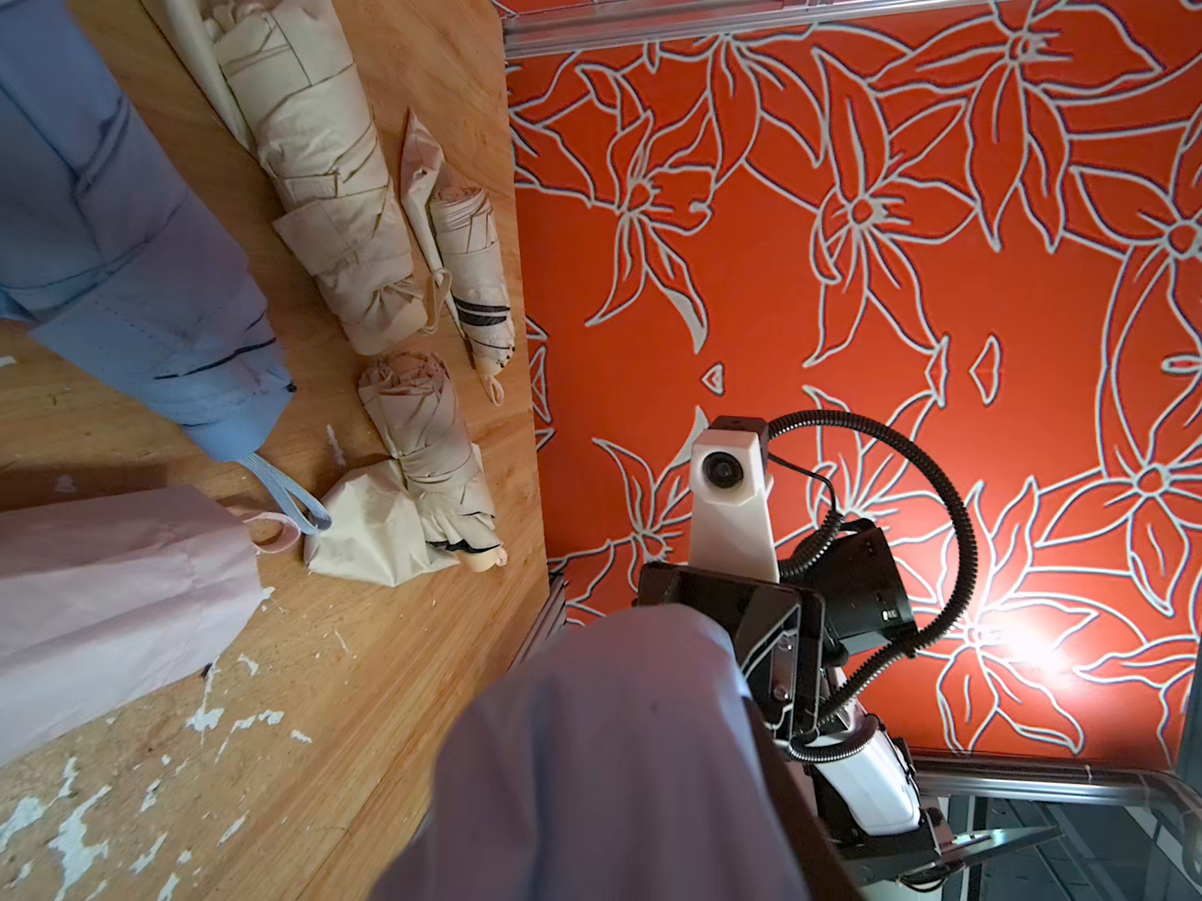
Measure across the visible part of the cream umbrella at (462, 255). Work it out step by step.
Real size ≈ 6.2 cm
Edge pixels: (430, 266), (499, 244)
Size in the image = √((499 − 430)² + (266 − 244)²) = 72 px
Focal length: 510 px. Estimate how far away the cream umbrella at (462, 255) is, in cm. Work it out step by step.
Distance = focal length × real size / size in the image = 510 × 6.2 / 72 = 43.9 cm
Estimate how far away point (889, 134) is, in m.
0.654
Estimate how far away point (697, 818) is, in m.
0.072
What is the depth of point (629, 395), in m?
0.762
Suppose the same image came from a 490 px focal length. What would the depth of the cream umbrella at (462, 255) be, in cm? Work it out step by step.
Distance = focal length × real size / size in the image = 490 × 6.2 / 72 = 42.2 cm
